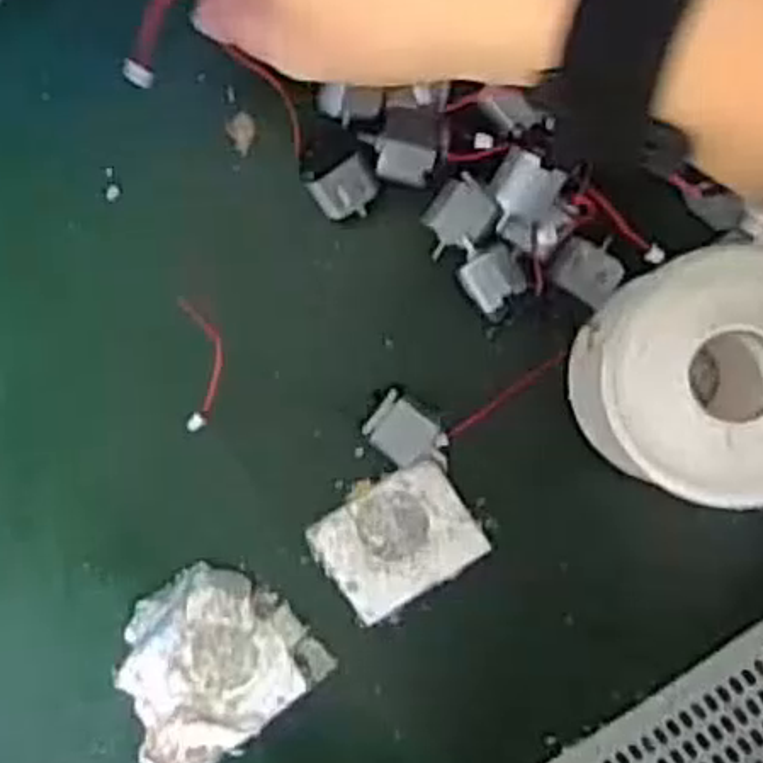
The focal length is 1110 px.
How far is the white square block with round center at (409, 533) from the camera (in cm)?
34.7
